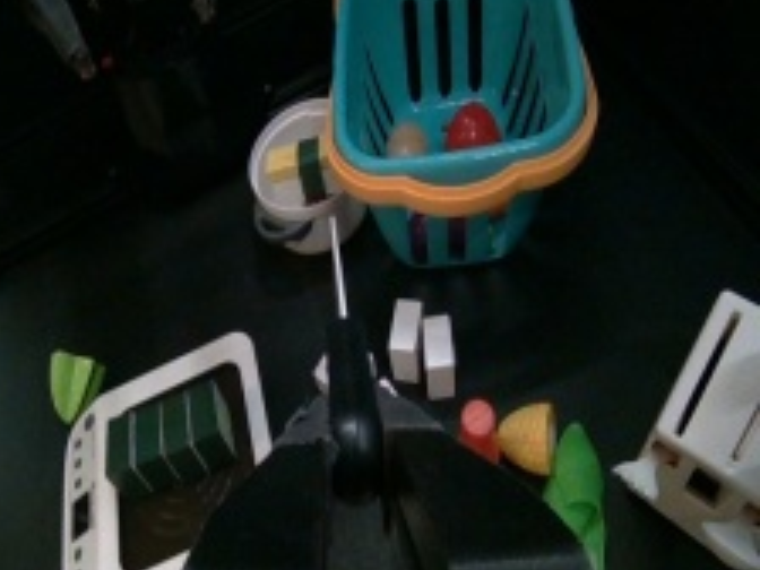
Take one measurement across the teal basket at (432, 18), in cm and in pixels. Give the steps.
Actual size: about 17.9 cm
Edge pixels: (334, 95), (595, 95)
Apparent size = 595 - 334 = 261 px
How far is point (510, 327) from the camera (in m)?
0.430
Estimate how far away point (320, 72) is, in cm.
60.4
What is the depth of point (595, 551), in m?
0.338
